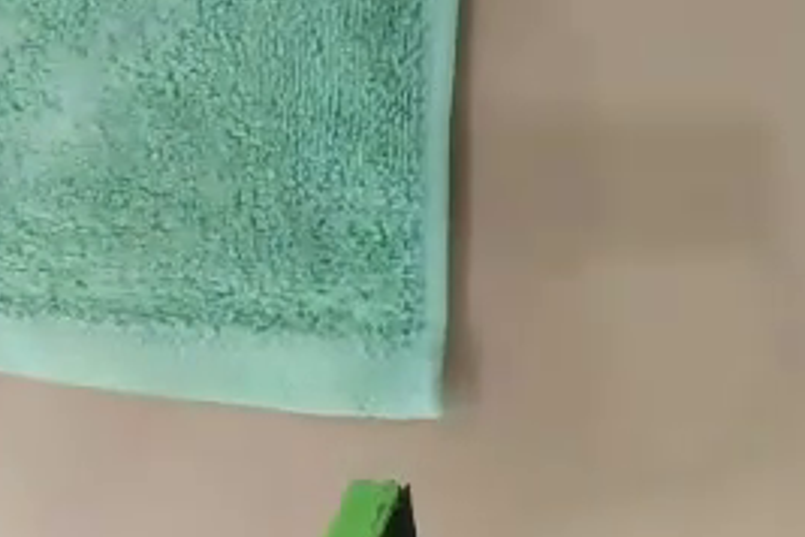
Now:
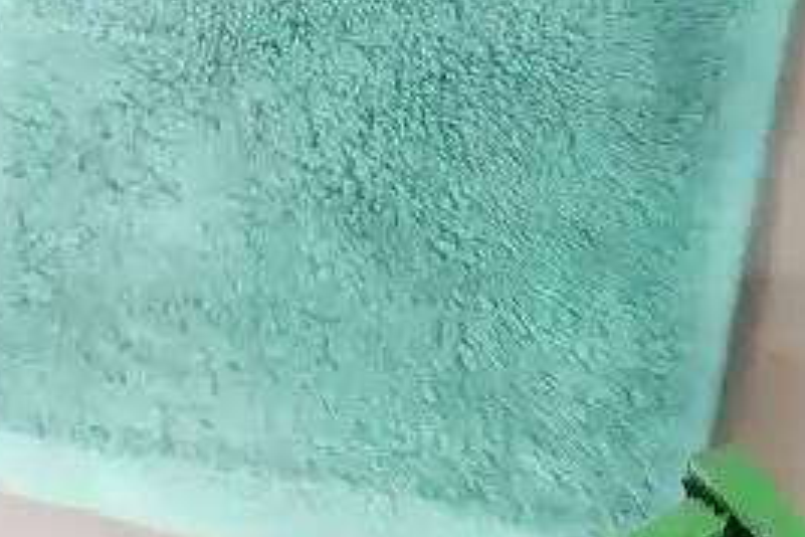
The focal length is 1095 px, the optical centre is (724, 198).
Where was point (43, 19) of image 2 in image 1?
out of view
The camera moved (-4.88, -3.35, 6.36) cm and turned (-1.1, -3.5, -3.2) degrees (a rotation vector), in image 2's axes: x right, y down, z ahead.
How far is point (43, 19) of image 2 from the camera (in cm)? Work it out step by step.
Same point in image 1: out of view, so can't triangulate
Depth by eye ≈ 16.2 cm
